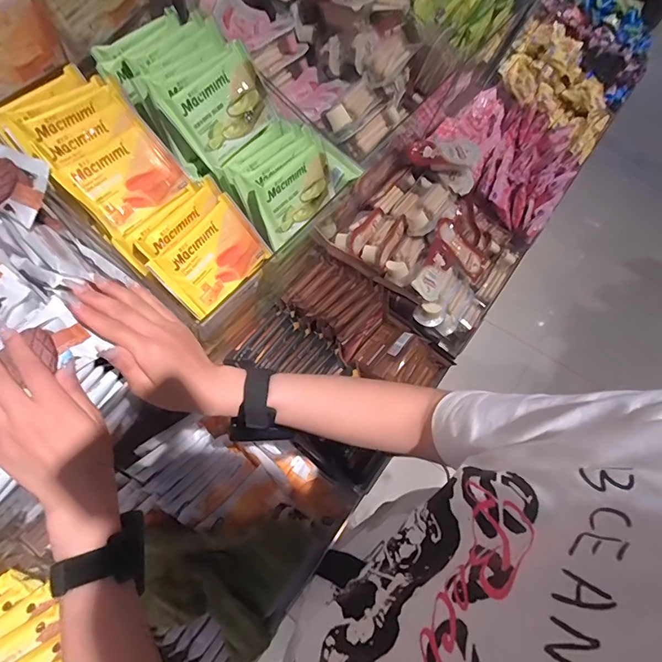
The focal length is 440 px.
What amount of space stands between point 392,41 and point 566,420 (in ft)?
1.970

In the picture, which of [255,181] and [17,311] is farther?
[255,181]

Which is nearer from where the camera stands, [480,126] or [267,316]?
[267,316]

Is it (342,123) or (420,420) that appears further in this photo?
(342,123)

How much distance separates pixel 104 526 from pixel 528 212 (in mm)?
890

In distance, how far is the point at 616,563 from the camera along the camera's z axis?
192 mm

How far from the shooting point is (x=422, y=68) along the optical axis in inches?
27.79

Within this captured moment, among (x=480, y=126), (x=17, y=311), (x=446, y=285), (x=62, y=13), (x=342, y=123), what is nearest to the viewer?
(x=17, y=311)

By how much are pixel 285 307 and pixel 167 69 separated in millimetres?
339

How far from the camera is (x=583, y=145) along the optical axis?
1016 millimetres

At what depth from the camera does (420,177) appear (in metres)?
0.816

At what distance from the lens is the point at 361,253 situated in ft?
2.421

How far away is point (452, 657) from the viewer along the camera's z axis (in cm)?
22.4

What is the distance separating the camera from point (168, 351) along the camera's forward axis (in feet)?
1.282

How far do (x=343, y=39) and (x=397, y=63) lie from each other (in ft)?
0.273

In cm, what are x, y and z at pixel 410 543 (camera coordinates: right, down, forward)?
(6.6, 17.5, 36.0)

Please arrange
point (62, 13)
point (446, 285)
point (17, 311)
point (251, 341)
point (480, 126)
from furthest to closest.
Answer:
point (480, 126)
point (446, 285)
point (251, 341)
point (62, 13)
point (17, 311)

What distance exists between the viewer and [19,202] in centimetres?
42.6

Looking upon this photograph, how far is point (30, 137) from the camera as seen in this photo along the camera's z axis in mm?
442

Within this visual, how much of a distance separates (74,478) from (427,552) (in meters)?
0.282

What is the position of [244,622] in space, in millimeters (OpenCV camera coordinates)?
(-102, 343, 514)

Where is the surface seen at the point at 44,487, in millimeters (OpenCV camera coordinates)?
(-221, 121, 337)

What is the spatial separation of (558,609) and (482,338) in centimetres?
155.2
